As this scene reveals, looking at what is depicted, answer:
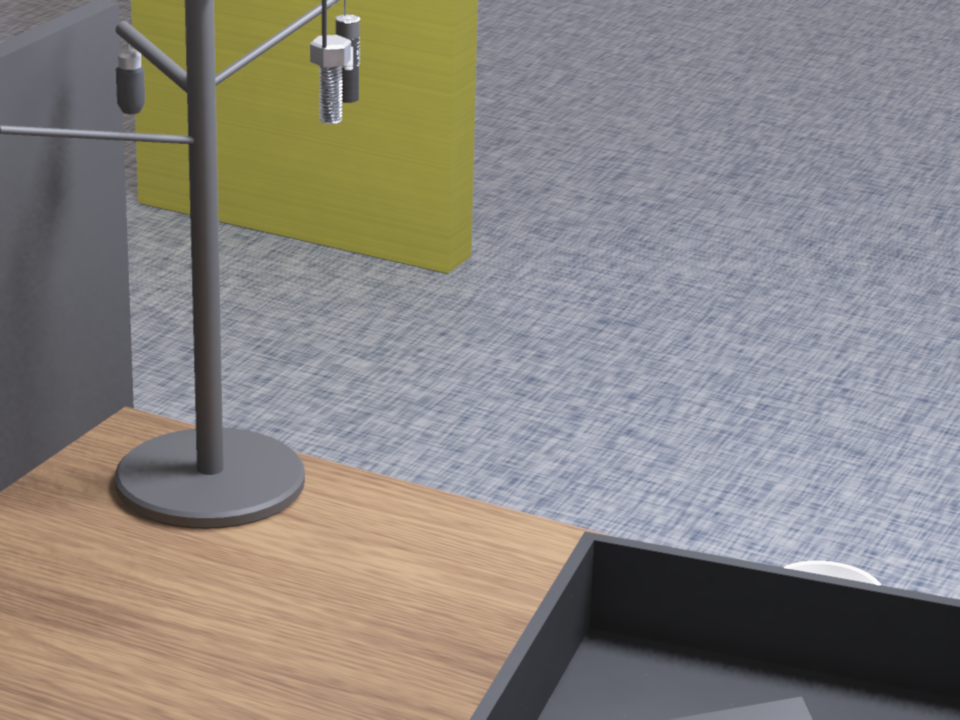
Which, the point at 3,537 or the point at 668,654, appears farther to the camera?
the point at 3,537

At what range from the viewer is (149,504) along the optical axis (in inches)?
77.39

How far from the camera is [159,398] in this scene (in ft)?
11.972

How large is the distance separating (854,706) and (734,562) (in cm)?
12.7

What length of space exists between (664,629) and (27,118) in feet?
1.992

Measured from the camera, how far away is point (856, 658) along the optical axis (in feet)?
5.837

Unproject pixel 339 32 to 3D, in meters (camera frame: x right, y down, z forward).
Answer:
(-0.106, -0.248, 1.953)

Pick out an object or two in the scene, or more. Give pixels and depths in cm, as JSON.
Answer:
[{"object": "bolt", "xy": [330, 74], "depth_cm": 177.6}]

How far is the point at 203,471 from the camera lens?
2009 mm

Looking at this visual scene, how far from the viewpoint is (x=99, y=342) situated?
2.087 metres

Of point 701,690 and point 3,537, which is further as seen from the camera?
point 3,537

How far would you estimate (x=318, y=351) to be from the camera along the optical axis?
3.802 meters

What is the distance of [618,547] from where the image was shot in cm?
180.4

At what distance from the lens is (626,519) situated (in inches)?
132.42

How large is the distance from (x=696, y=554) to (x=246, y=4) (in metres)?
2.414

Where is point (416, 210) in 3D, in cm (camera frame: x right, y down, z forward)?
(-10.0, -23.4, 404.6)

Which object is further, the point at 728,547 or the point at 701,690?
the point at 728,547

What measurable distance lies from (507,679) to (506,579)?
265 millimetres
